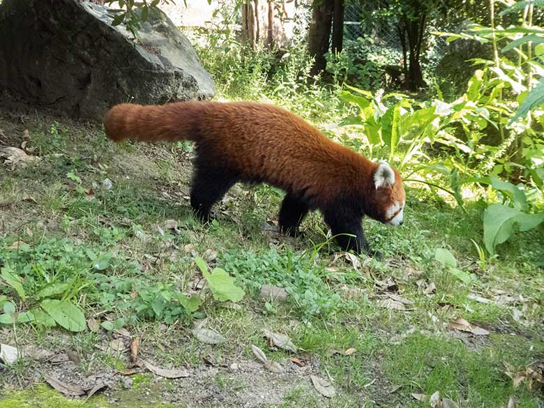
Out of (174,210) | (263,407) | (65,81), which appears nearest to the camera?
(263,407)

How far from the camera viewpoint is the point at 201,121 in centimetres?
462

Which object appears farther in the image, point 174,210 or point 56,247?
point 174,210

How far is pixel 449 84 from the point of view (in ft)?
26.5

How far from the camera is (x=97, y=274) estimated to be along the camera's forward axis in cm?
316

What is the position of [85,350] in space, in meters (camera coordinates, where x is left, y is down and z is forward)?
(0.81, 0.63, 2.61)

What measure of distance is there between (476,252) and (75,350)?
11.4 ft

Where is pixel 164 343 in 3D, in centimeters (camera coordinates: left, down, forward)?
(49, 64, 279)

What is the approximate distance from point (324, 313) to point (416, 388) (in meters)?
0.67

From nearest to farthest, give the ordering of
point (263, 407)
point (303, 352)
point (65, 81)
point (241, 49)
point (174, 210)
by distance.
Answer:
point (263, 407)
point (303, 352)
point (174, 210)
point (65, 81)
point (241, 49)

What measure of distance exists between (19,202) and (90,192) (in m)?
0.61

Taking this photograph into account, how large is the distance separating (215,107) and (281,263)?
154cm

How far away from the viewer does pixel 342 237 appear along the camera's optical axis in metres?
4.71

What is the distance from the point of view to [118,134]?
4695 millimetres

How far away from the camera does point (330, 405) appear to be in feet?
8.41

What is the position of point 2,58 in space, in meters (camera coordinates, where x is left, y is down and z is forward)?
(2.52, -1.35, 5.63)

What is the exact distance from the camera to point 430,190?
252 inches

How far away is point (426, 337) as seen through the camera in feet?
10.7

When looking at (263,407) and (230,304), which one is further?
(230,304)

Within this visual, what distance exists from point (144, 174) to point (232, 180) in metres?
1.00

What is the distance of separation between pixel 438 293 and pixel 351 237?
0.93m

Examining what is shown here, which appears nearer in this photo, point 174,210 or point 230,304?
point 230,304

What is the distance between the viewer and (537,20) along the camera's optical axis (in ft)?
24.3
